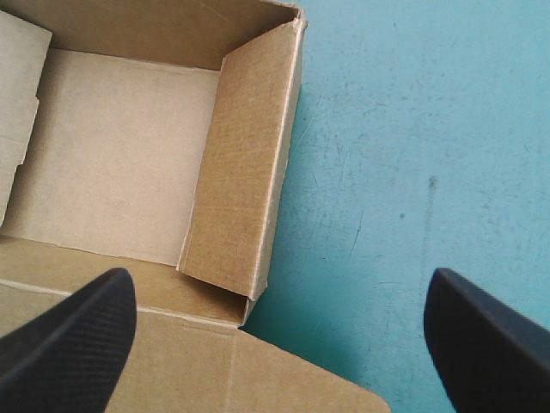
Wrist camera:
please estimate depth for the box at column 121, row 155
1. 1.257 metres 2. 0.206 metres 3. 0.688 metres 4. 0.376 metres
Answer: 4
Which one's further back, the surface at column 431, row 28 or the surface at column 158, row 21?
1. the surface at column 158, row 21 2. the surface at column 431, row 28
Answer: 2
What's the camera depth reading for the surface at column 128, row 224?
1. 0.216 metres 2. 0.127 metres 3. 0.366 metres 4. 0.075 metres
Answer: 3
From the camera, how far is the surface at column 112, row 224?
1. 0.367 metres 2. 0.208 metres 3. 0.118 metres 4. 0.647 metres
Answer: 1
How far back from the lens is the surface at column 111, row 304?
1. 0.226 metres 2. 0.049 metres 3. 0.106 metres 4. 0.023 metres
Answer: 3
Is the camera more than 0.7 metres away from the surface at column 135, row 82?
1. No 2. Yes
Answer: 1
Guess how far the surface at column 192, row 379 is from the lens.
1. 0.220 metres 2. 0.108 metres
Answer: 1
